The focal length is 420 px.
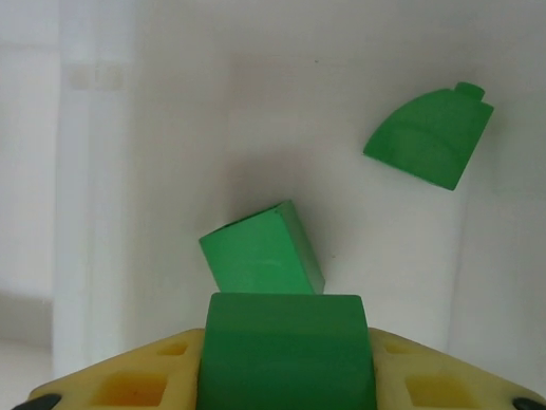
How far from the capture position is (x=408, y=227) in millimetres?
164

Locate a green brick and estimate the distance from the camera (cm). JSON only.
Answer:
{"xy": [283, 372], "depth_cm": 7.3}

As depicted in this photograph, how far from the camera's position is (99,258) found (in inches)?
4.21

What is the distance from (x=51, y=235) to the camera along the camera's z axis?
0.20 meters

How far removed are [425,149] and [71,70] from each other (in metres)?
0.10

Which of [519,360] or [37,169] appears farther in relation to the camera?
[37,169]

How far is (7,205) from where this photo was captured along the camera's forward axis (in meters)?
0.20

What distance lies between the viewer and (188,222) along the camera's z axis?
140mm

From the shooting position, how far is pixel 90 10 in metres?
0.10

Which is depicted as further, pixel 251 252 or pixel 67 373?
pixel 251 252

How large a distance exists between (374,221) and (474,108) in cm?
5.8

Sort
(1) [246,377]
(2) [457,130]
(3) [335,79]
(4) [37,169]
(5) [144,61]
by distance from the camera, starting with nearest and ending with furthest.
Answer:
1. (1) [246,377]
2. (5) [144,61]
3. (2) [457,130]
4. (3) [335,79]
5. (4) [37,169]

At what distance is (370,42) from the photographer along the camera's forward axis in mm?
132

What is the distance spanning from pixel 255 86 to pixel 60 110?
3.22 inches

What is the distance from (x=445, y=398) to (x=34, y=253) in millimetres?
194

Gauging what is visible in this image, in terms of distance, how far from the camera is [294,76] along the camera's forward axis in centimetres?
16.5

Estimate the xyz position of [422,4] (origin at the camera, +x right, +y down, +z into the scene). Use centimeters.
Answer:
(3.8, -5.0, 10.3)

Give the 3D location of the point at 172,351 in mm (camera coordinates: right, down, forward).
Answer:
(-20, 29, 81)
